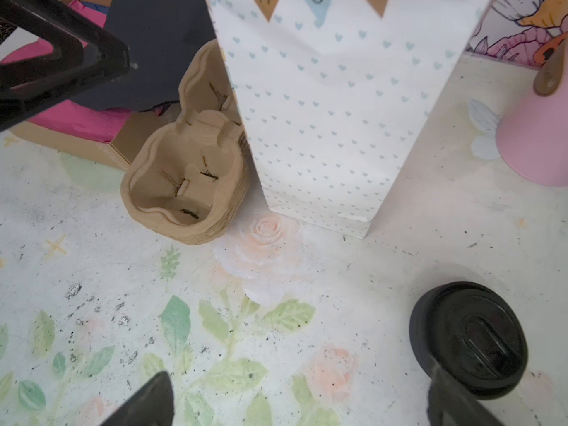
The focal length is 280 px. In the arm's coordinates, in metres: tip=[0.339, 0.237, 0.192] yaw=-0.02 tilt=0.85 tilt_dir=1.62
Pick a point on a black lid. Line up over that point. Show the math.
Black lid: pixel (467, 332)
Going straight down, the gripper lands at: (313, 360)
Gap right in the picture ≈ 0.129 m
Gap up in the picture ≈ 0.020 m
Picture right, in the arm's axes = (cos(yaw), sin(yaw)) = (cos(-0.02), sin(-0.02)) = (1.000, -0.020)
Picture up, in the arm's axes = (-sin(yaw), cos(yaw)) = (0.020, 1.000)
Move = gap right * picture right + gap up * picture up = 0.129 * (1.000, -0.020) + 0.020 * (0.020, 1.000) = (0.129, 0.017) m
Target = tip + move = (0.339, 0.237) + (0.129, 0.017) = (0.468, 0.254) m
Length of the move = sqrt(0.129^2 + 0.017^2) = 0.130 m
Already lined up (within 0.02 m)? 0.130 >= 0.02, so no
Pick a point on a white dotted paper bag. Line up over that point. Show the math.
White dotted paper bag: pixel (342, 42)
Going straight down, the gripper lands at: (313, 360)
Gap right in the picture ≈ 0.023 m
Gap up in the picture ≈ 0.124 m
Picture right, in the arm's axes = (cos(yaw), sin(yaw)) = (cos(-0.02), sin(-0.02)) = (1.000, -0.020)
Picture up, in the arm's axes = (-sin(yaw), cos(yaw)) = (0.020, 1.000)
Move = gap right * picture right + gap up * picture up = 0.023 * (1.000, -0.020) + 0.124 * (0.020, 1.000) = (0.025, 0.124) m
Target = tip + move = (0.339, 0.237) + (0.025, 0.124) = (0.364, 0.361) m
Length of the move = sqrt(0.025^2 + 0.124^2) = 0.126 m
Already lined up (within 0.02 m)? 0.126 >= 0.02, so no
